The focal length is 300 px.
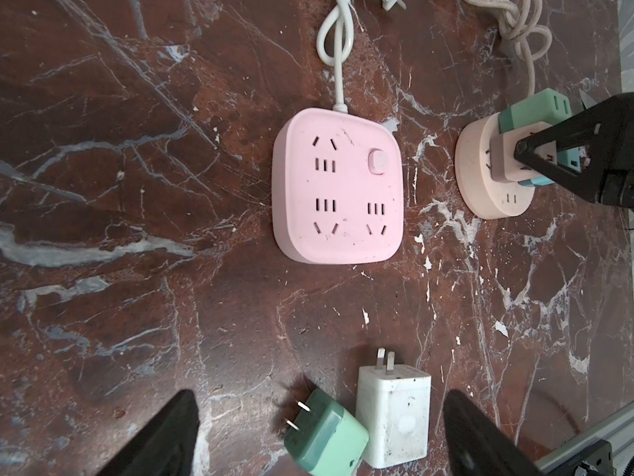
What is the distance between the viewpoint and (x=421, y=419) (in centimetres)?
23.0

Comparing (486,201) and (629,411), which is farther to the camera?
(629,411)

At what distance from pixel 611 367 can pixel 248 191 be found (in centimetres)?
61.1

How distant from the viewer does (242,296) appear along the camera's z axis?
203mm

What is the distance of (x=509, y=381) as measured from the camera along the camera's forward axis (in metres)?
0.336

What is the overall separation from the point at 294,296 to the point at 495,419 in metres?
0.271

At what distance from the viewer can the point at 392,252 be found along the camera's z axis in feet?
0.741

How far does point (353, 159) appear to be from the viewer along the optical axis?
0.213 metres

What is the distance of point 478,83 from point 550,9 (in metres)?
0.227

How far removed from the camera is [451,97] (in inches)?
12.26

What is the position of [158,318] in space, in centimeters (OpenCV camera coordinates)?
(-9.2, 4.4, 17.9)

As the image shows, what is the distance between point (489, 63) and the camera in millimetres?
347

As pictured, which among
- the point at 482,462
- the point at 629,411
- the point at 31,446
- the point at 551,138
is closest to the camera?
the point at 482,462

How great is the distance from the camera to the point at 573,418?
400 millimetres

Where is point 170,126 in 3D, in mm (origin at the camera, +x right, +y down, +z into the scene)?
(-89, -63, 187)

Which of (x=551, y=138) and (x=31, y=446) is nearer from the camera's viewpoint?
(x=31, y=446)

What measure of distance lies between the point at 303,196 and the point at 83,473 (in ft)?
0.596

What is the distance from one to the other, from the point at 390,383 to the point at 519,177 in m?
0.207

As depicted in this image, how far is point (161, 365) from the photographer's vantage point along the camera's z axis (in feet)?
0.587

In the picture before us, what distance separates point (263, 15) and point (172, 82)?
8.4 cm

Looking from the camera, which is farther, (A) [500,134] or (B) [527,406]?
(B) [527,406]

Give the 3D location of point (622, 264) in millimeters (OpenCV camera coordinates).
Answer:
(521, 42, 504)

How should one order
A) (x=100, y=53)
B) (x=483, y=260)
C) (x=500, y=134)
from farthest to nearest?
(x=483, y=260)
(x=500, y=134)
(x=100, y=53)
